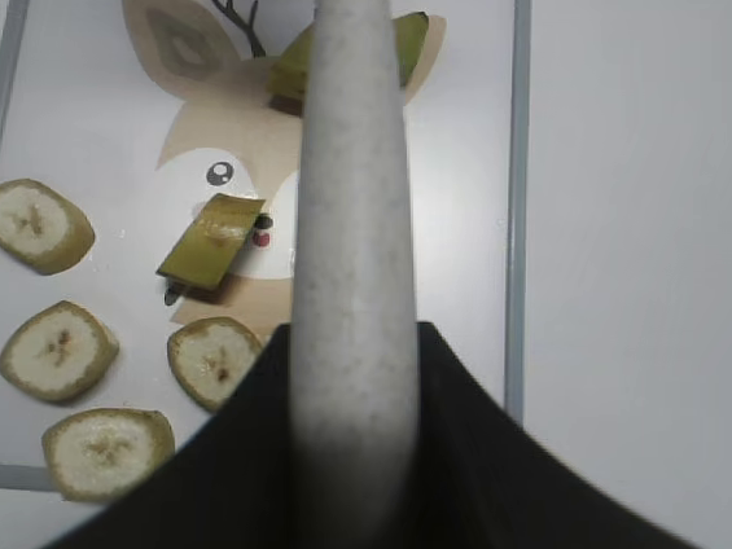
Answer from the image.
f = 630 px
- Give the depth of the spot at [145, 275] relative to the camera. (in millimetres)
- 250 millimetres.
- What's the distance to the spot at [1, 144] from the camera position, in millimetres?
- 257 millimetres.
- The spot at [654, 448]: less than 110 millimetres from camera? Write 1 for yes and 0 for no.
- 0
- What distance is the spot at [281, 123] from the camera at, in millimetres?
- 264 millimetres.
